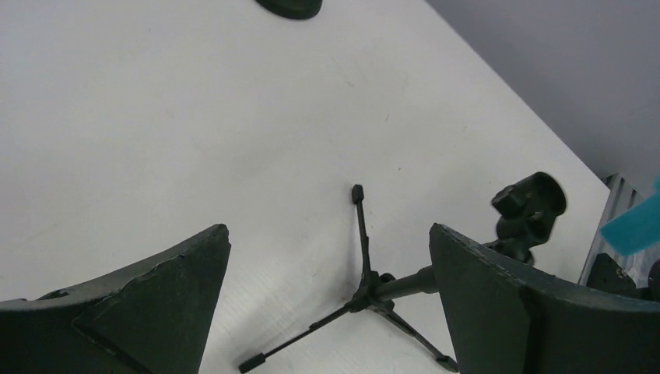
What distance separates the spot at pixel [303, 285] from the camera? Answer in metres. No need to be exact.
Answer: 0.32 metres.
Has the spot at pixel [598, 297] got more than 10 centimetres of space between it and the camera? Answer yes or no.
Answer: No.
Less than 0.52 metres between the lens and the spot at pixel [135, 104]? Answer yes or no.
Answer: Yes.
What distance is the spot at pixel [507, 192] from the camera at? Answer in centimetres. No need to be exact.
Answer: 20 centimetres.
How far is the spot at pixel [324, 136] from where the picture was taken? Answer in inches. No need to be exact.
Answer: 16 inches.
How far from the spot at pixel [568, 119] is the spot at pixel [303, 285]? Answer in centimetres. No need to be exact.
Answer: 58 centimetres.
